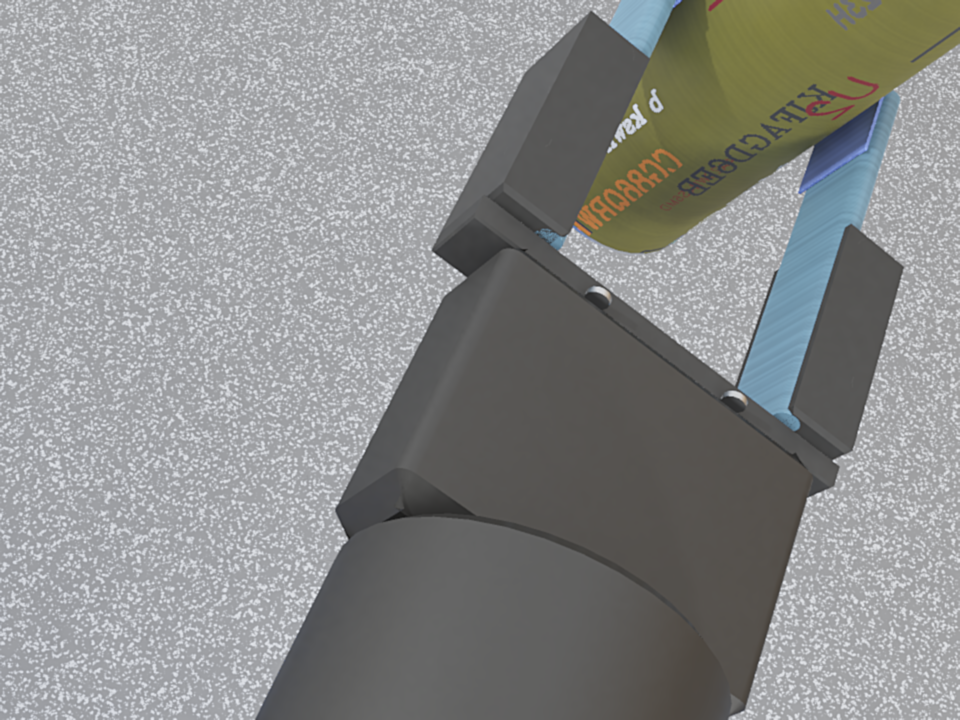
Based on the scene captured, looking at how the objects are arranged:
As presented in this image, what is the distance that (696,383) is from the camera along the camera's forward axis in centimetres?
30.3

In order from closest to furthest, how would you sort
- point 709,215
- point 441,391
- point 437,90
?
point 441,391, point 709,215, point 437,90

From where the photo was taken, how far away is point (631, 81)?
0.322 metres

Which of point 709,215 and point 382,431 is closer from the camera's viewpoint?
point 382,431

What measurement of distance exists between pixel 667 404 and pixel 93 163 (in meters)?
1.504

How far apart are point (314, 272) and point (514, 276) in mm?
1389

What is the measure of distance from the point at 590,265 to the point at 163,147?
1.565 ft

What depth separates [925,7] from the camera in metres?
0.320

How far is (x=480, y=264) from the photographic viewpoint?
0.302 metres

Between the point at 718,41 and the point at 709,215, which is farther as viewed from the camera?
the point at 709,215

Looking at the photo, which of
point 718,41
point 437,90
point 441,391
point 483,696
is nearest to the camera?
point 483,696

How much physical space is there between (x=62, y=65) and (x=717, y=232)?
0.747 m

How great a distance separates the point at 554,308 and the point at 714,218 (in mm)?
1502

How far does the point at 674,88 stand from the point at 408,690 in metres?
0.179

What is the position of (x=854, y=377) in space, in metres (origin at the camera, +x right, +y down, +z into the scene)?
(0.075, 0.004, 0.324)

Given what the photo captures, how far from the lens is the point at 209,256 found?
1.659 m

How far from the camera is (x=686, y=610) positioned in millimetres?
277

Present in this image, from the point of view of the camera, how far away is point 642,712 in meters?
0.237

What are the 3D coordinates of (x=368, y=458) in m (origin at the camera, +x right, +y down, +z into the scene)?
(-0.019, 0.017, 0.278)

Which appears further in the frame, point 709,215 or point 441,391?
point 709,215

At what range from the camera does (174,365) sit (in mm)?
1578

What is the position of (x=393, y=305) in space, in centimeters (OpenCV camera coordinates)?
(-8.9, -5.6, 164.8)

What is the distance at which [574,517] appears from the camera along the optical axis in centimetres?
27.2
